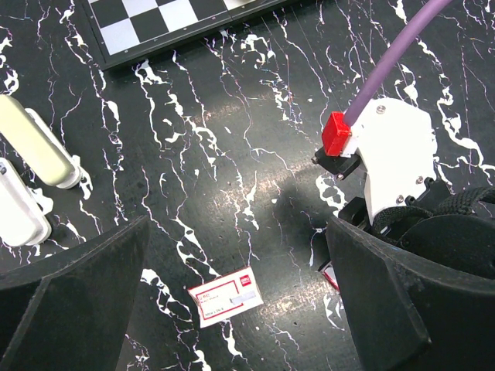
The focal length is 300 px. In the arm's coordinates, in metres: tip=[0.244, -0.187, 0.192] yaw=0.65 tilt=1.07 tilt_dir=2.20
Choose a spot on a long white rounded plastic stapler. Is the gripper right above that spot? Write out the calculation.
Long white rounded plastic stapler: at (25, 226)
Going straight down, the gripper lands at: (231, 237)
Error right in the image ~ -0.199 m
Error up in the image ~ 0.008 m
Image right, in the arm's axes = (cos(yaw), sin(yaw)) = (cos(0.65), sin(0.65)) = (0.796, 0.605)
Image up, in the arm's axes = (-sin(yaw), cos(yaw)) = (-0.605, 0.796)
Move = error right * image right + error up * image up = -0.199 * (0.796, 0.605) + 0.008 * (-0.605, 0.796) = (-0.163, -0.114) m
Goal = tip + move = (0.244, -0.187) + (-0.163, -0.114) = (0.081, -0.301) m
Length of the move = sqrt((-0.163)**2 + (-0.114)**2) = 0.199 m
Lined up (within 0.02 m)? 0.199 >= 0.02, so no
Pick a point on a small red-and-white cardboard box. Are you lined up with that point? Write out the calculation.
Small red-and-white cardboard box: at (233, 294)
Going straight down, the gripper lands at: (231, 237)
Error right in the image ~ 0.003 m
Error up in the image ~ -0.056 m
Image right, in the arm's axes = (cos(yaw), sin(yaw)) = (cos(0.65), sin(0.65)) = (0.796, 0.605)
Image up, in the arm's axes = (-sin(yaw), cos(yaw)) = (-0.605, 0.796)
Move = error right * image right + error up * image up = 0.003 * (0.796, 0.605) + (-0.056) * (-0.605, 0.796) = (0.036, -0.043) m
Goal = tip + move = (0.244, -0.187) + (0.036, -0.043) = (0.280, -0.230) m
Length of the move = sqrt(0.036**2 + (-0.043)**2) = 0.056 m
Lined up (within 0.02 m)? 0.056 >= 0.02, so no
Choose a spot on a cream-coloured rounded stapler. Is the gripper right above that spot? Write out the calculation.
Cream-coloured rounded stapler: at (23, 127)
Going straight down, the gripper lands at: (231, 237)
Error right in the image ~ -0.205 m
Error up in the image ~ 0.102 m
Image right, in the arm's axes = (cos(yaw), sin(yaw)) = (cos(0.65), sin(0.65)) = (0.796, 0.605)
Image up, in the arm's axes = (-sin(yaw), cos(yaw)) = (-0.605, 0.796)
Move = error right * image right + error up * image up = -0.205 * (0.796, 0.605) + 0.102 * (-0.605, 0.796) = (-0.225, -0.043) m
Goal = tip + move = (0.244, -0.187) + (-0.225, -0.043) = (0.019, -0.230) m
Length of the move = sqrt((-0.225)**2 + (-0.043)**2) = 0.229 m
Lined up (within 0.02 m)? 0.229 >= 0.02, so no
